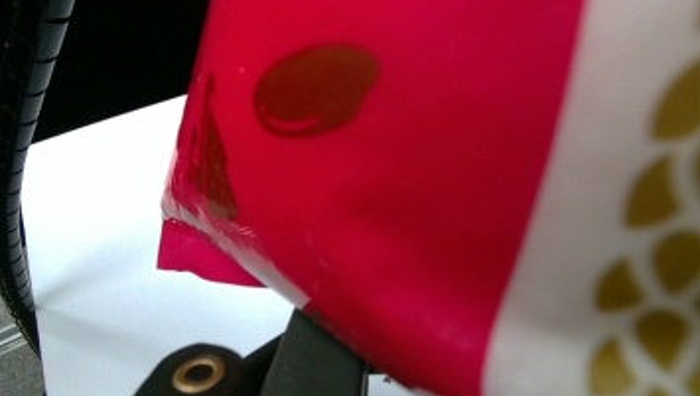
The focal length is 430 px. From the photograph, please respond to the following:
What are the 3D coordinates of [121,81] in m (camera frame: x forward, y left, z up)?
(0.802, 0.439, 0.223)

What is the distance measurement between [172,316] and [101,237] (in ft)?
0.28

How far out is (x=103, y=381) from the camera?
18.0cm

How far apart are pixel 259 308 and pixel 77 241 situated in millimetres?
131

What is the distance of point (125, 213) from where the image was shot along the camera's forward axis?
266 millimetres

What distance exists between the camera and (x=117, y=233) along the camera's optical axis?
0.25 m

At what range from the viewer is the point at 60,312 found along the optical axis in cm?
20.9

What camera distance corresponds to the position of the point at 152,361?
18.5 cm

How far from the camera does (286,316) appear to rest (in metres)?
0.20

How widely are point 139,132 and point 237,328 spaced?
226 millimetres

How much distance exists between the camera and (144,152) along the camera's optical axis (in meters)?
0.32

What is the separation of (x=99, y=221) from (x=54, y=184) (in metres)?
0.07

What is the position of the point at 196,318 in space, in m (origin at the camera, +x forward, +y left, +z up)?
(0.202, 0.073, -0.057)

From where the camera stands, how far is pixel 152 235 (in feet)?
0.82

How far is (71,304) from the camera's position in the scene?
0.21 metres

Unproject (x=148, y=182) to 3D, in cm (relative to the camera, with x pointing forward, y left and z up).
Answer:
(29.3, 13.9, 1.1)
